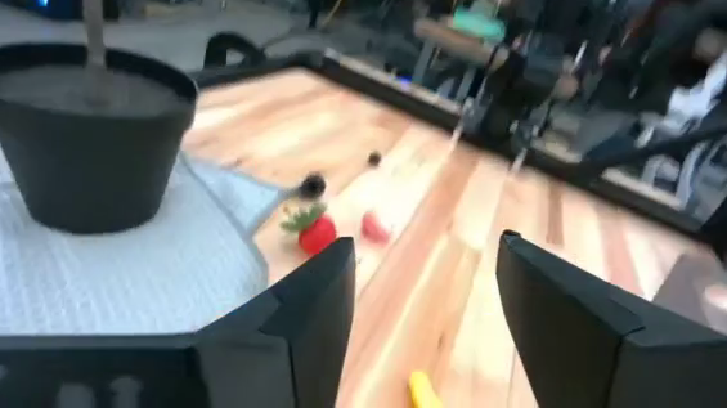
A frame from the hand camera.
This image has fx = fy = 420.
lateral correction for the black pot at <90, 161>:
Left.
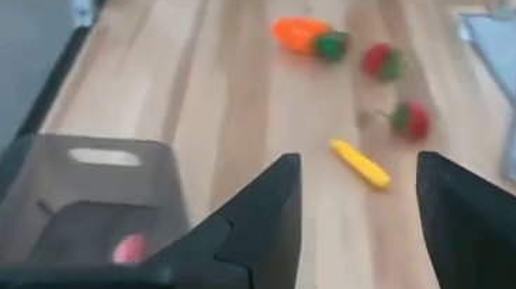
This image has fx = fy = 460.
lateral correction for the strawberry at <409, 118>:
Right.
